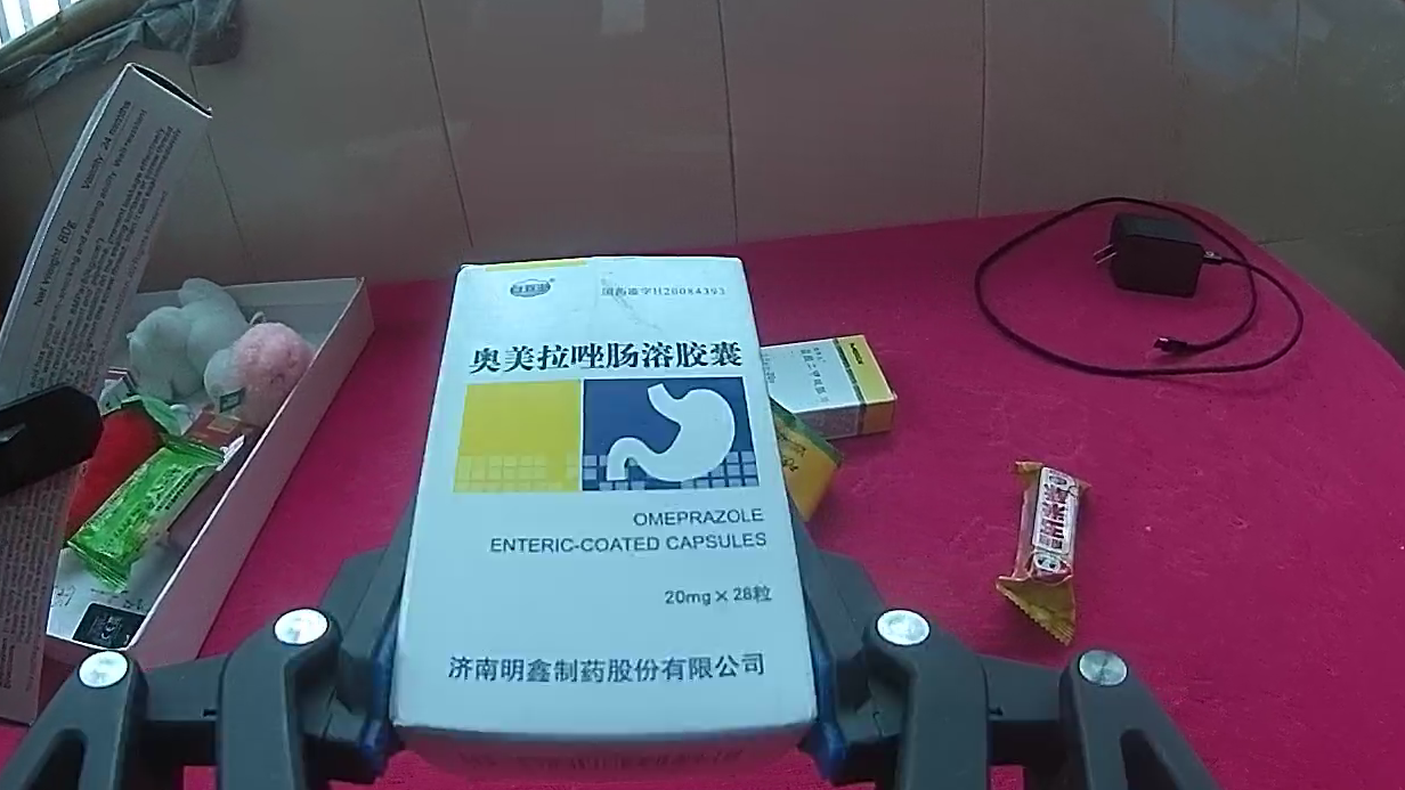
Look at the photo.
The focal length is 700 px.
**Question:** Grasp planning: width of the white omeprazole capsule box at 600,600? [centimetres] Format: JSON
**Answer:** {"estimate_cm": 5.0}

**Question:** What's the range from the camera to the white omeprazole capsule box at 600,600? [centimetres] Format: JSON
**Answer:** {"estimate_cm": 8.1}

